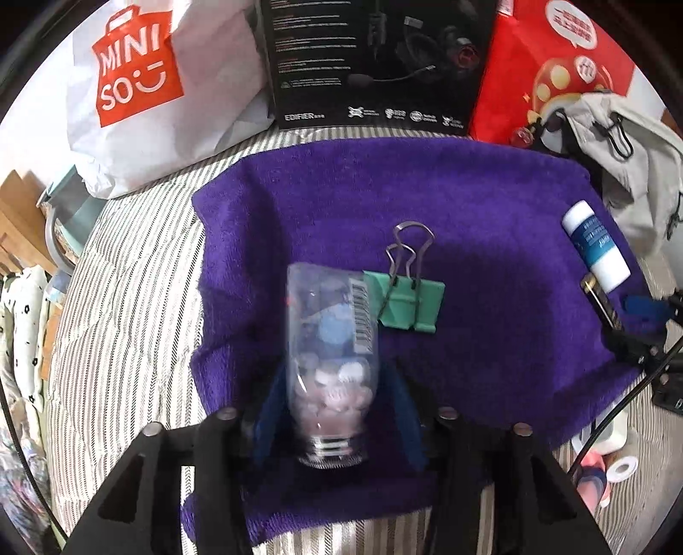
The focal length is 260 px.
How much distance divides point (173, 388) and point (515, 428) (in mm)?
168

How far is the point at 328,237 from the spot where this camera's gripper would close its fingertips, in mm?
77

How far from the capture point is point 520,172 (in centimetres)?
17.6

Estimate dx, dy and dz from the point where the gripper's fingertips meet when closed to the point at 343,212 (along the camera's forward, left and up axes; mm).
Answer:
(37, -4, 90)

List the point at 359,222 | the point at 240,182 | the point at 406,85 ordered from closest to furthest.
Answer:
the point at 240,182 < the point at 359,222 < the point at 406,85

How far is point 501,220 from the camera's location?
16.7cm

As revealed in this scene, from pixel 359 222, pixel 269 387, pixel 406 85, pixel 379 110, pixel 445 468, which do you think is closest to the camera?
pixel 445 468

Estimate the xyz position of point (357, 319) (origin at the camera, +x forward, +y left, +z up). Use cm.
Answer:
(10.2, -0.8, -0.9)

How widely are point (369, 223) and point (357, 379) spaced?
0.344 ft

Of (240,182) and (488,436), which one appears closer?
(488,436)

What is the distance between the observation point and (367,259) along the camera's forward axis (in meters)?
0.15

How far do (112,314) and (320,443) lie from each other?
0.19m

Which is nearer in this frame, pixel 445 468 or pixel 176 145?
pixel 445 468

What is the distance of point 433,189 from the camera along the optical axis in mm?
176

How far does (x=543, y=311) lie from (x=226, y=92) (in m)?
0.30

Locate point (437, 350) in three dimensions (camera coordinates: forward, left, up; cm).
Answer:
(12.8, -5.2, -2.8)

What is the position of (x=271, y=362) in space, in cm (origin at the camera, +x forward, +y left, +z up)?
(11.2, 3.0, -3.0)

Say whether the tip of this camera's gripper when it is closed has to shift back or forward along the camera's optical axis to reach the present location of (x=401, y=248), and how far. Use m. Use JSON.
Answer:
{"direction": "forward", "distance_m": 0.021}

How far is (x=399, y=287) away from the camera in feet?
0.41

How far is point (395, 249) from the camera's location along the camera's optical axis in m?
0.15

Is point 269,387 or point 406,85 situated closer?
point 269,387

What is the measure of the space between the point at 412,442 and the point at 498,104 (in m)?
0.30

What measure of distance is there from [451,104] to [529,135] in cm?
9.7

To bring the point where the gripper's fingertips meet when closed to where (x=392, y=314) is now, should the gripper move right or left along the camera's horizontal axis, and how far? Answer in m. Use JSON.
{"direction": "right", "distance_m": 0.028}

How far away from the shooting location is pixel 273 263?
143 millimetres

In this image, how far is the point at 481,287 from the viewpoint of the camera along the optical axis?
5.65 inches

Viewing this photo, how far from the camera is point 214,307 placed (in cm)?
10.1
